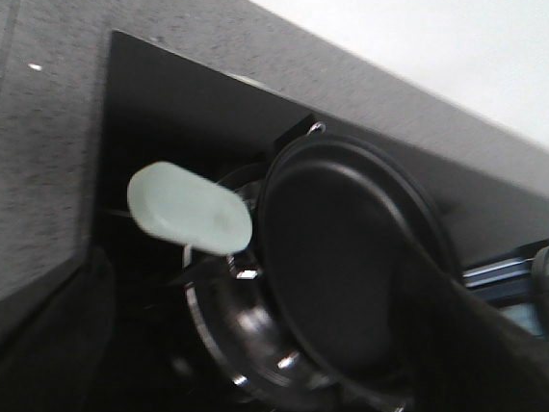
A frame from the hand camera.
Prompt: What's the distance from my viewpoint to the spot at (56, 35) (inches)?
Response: 12.7

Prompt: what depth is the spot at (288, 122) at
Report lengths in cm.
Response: 41.8

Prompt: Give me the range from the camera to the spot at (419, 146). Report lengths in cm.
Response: 54.5

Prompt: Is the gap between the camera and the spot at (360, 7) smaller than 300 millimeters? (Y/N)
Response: N

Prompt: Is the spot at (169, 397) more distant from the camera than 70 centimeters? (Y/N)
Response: N

